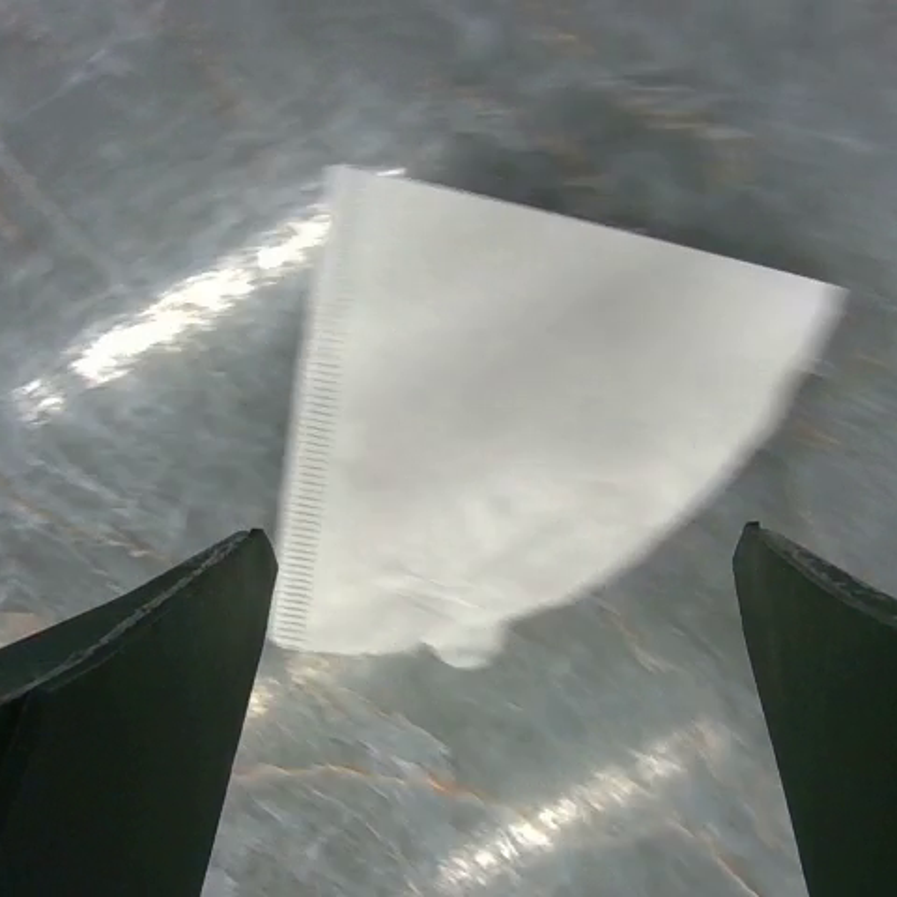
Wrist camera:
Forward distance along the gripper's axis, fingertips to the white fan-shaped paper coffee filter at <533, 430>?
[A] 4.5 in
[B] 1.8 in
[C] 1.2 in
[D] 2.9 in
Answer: B
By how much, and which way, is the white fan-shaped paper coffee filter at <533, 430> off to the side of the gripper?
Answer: 0.3 in to the right
